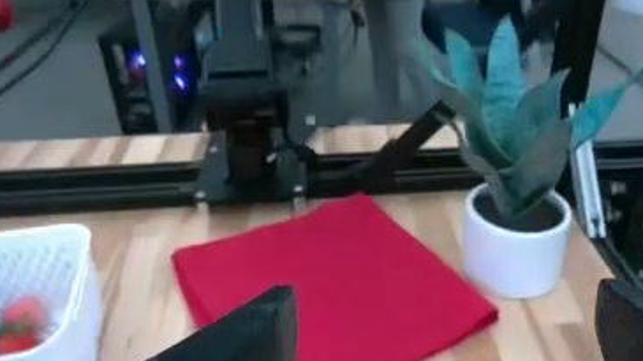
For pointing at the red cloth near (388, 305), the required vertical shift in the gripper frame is down.
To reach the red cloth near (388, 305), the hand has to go left.
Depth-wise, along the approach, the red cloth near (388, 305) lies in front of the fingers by 35.2 cm.
